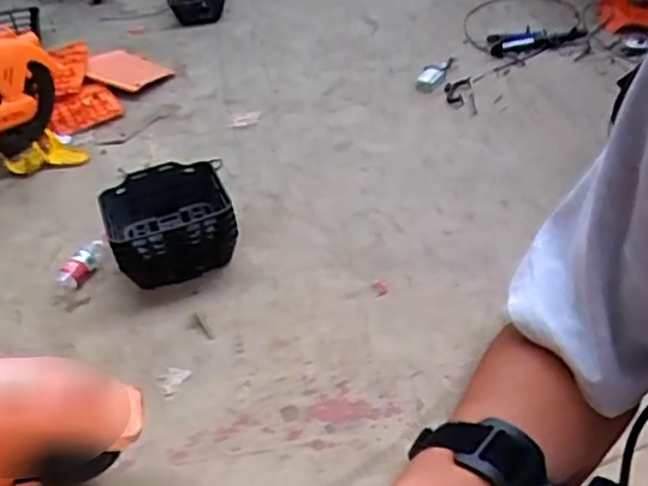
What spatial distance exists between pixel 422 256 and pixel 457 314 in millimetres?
232

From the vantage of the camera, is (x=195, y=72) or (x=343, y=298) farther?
(x=195, y=72)

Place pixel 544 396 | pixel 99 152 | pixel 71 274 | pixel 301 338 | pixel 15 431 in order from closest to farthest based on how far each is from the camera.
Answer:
pixel 544 396 → pixel 15 431 → pixel 301 338 → pixel 71 274 → pixel 99 152

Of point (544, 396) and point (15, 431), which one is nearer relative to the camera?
point (544, 396)

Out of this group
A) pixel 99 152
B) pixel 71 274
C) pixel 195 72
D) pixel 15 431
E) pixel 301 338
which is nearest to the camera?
pixel 15 431

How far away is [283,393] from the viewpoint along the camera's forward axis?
1552 mm

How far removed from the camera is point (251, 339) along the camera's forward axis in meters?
1.69

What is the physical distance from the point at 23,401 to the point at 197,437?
438mm

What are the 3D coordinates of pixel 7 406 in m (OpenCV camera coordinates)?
(-0.523, 0.270, 1.141)

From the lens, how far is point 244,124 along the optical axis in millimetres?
2497

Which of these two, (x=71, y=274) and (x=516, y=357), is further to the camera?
(x=71, y=274)

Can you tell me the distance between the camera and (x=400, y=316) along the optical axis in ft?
5.59

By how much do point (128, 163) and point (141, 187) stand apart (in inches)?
22.44

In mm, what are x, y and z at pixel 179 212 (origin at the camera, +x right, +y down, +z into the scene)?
(-398, -85, 1896)

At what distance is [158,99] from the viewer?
2.68 m

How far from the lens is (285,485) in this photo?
1.39 m

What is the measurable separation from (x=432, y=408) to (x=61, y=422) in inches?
30.23

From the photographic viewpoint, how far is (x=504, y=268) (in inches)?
71.57

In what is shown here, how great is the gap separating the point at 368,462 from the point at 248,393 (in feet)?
1.07

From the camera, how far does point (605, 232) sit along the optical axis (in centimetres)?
32.4

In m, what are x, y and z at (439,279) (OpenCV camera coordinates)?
(0.306, 0.097, 1.804)

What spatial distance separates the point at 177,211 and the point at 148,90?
3.323ft

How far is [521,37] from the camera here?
271.2cm
